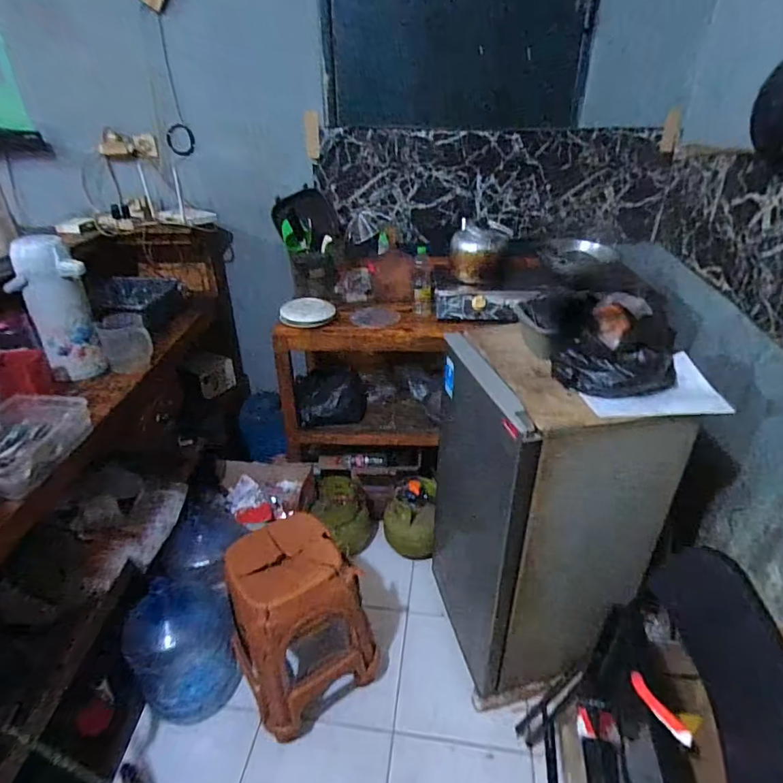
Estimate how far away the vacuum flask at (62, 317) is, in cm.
124.5
